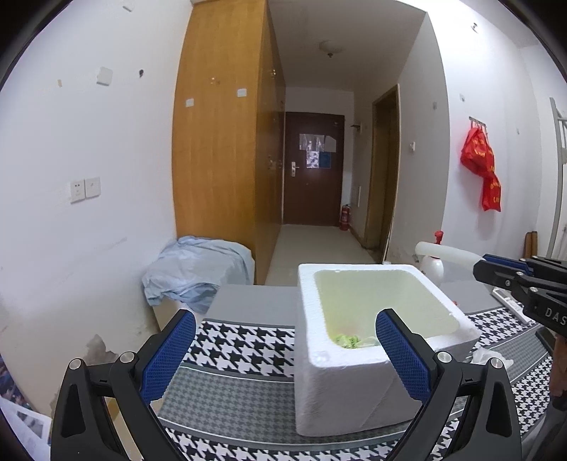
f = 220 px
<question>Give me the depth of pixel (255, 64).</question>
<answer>101.7 cm</answer>
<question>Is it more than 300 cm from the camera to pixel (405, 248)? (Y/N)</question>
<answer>N</answer>
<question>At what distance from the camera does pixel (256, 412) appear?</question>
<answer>22.7 cm</answer>
